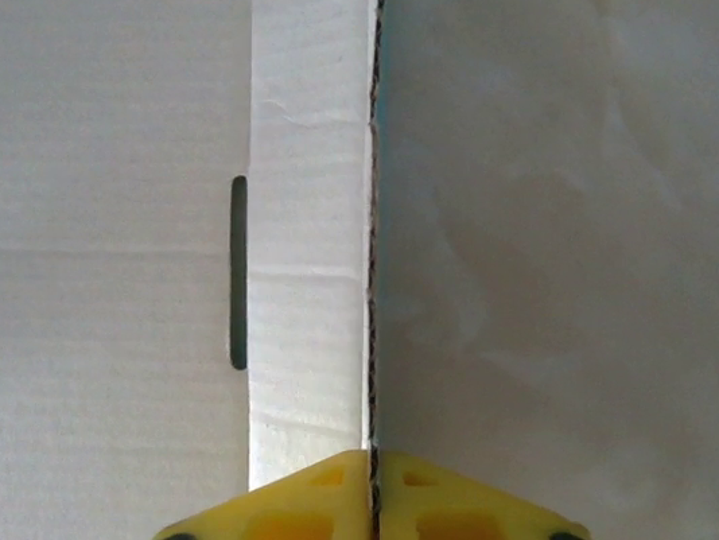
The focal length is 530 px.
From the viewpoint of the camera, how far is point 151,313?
11.9 centimetres

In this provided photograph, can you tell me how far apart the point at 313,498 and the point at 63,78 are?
0.102 metres

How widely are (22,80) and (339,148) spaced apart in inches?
2.83

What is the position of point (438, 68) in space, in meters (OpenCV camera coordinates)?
(0.016, -0.041, 0.108)

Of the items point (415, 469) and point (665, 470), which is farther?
point (665, 470)

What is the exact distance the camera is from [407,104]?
4.30 inches

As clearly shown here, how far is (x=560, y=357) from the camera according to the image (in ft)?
0.368

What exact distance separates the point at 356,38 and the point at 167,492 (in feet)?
0.355

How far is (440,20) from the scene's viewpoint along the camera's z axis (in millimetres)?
107

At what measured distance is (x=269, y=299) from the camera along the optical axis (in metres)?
0.113

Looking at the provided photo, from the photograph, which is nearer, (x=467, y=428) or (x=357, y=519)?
(x=357, y=519)

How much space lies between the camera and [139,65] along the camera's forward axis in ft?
0.372

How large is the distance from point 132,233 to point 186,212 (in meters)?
0.013

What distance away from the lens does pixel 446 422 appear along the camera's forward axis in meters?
0.116

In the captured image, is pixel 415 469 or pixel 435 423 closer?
pixel 415 469

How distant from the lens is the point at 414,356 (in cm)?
11.5

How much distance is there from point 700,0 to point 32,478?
0.586 feet

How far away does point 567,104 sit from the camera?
4.20 inches

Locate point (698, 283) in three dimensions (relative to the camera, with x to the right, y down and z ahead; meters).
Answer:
(0.071, 0.003, 0.108)

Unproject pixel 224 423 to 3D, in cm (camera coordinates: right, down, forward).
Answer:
(-3.1, 3.5, 12.0)

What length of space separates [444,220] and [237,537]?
7.2cm
